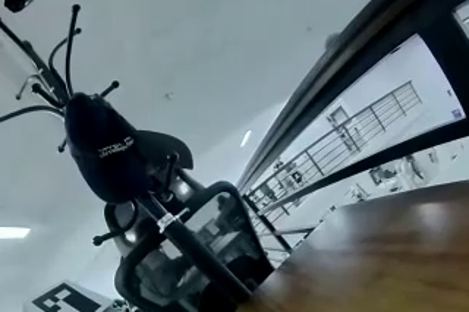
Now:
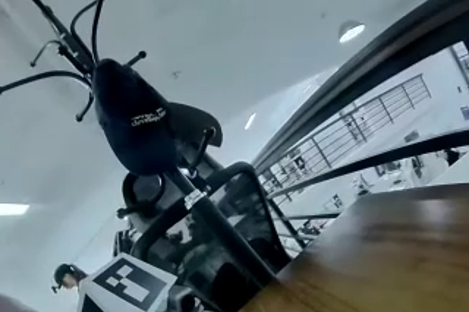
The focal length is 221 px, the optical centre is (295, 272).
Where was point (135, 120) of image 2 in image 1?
[103, 152]
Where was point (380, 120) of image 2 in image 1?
[372, 129]
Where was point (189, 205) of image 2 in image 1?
[162, 229]
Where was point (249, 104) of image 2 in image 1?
[242, 123]
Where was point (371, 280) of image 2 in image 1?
[332, 298]
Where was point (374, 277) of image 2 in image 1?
[335, 295]
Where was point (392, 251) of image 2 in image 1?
[356, 265]
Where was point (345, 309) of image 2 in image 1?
out of view
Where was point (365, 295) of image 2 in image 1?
out of view
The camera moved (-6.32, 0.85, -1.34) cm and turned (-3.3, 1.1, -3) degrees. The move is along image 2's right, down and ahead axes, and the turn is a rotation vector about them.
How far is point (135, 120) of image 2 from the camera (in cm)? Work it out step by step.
Match in image 1: (103, 152)
Lens distortion: too large to triangulate
Estimated depth ≈ 29.3 cm
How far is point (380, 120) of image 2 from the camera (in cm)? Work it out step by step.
Match in image 1: (372, 129)
Lens distortion: too large to triangulate
Estimated depth ≈ 466.9 cm
